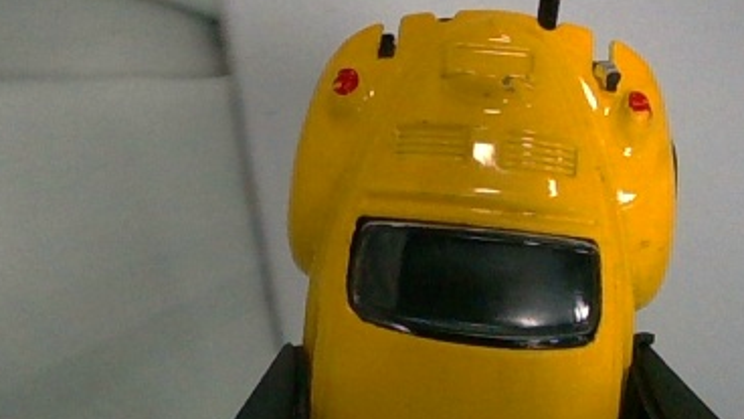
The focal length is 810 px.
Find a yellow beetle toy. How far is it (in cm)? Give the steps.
Position in the image: (480, 312)
Edge pixels: (308, 320), (633, 320)
Apparent size = 633 − 308 = 325 px
Physical size ≈ 3.5 cm
Distance from the camera = focal length × physical size ÷ apparent size = 810 × 3.5 ÷ 325 = 8.7 cm
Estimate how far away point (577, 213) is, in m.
0.084
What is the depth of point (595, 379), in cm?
8.3
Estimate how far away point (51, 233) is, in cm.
21.2
